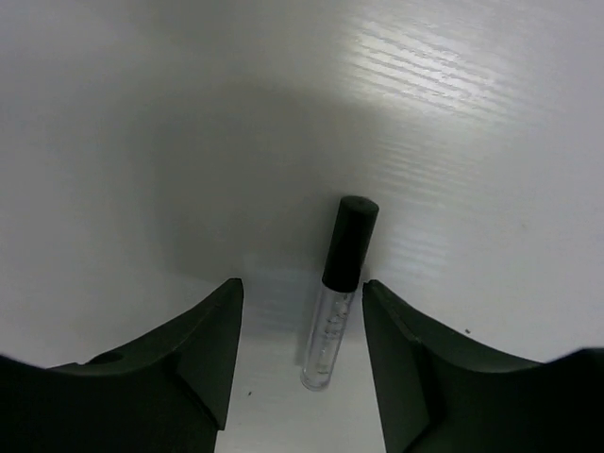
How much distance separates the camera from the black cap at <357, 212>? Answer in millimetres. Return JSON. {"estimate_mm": 126}
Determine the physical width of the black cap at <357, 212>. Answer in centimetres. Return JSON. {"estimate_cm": 1.3}
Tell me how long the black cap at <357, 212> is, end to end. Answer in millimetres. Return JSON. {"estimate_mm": 37}
